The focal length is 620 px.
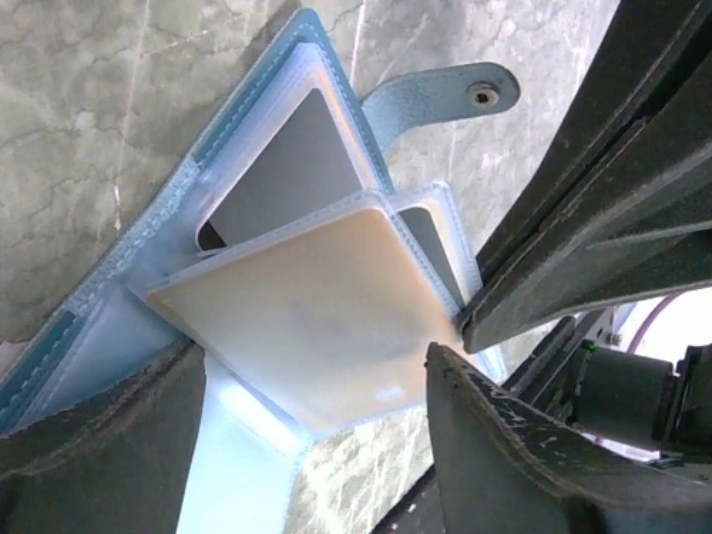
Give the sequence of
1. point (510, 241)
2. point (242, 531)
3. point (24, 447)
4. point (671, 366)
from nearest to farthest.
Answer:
point (24, 447)
point (510, 241)
point (242, 531)
point (671, 366)

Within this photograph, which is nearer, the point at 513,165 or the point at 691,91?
the point at 691,91

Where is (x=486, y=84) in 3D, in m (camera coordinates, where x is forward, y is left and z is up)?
(0.204, -0.043, 0.060)

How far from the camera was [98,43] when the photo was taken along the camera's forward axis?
0.124 metres

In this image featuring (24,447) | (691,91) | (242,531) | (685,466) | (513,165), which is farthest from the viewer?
(685,466)

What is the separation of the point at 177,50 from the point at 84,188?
0.039 meters

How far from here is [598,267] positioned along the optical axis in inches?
6.00

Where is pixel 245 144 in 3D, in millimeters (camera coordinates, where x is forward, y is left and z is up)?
(162, 29, 32)

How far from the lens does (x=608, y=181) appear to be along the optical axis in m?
0.132

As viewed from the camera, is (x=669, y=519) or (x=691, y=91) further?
(x=691, y=91)

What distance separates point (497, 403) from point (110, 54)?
10.3 cm

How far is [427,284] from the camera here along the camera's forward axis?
13.1 centimetres

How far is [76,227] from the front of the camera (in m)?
0.125

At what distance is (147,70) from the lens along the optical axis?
0.134 meters

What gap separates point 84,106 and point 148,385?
0.192 feet

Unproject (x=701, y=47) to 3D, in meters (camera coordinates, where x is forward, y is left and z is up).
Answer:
(0.126, -0.070, 0.044)

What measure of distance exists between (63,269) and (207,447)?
6.5 centimetres

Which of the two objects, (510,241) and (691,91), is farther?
(510,241)

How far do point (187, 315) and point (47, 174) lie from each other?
42 mm

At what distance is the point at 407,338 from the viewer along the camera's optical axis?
142 mm

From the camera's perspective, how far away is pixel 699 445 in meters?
0.368

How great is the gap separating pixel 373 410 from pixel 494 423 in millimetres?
73

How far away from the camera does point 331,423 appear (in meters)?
0.166
